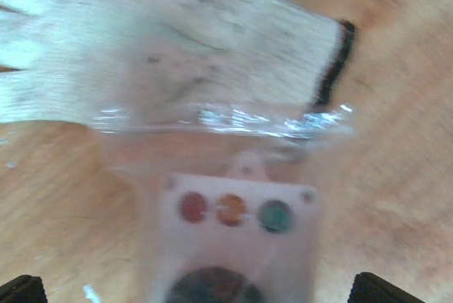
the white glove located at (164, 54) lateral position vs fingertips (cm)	1.7 to the left
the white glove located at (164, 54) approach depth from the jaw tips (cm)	9.3
